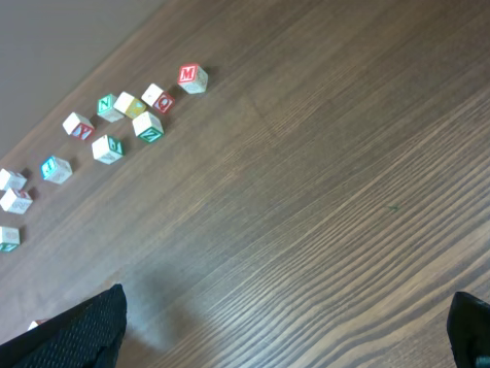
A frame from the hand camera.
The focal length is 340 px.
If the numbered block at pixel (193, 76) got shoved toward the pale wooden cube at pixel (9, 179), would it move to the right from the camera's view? No
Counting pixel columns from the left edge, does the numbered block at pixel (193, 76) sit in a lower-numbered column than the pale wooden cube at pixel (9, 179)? No
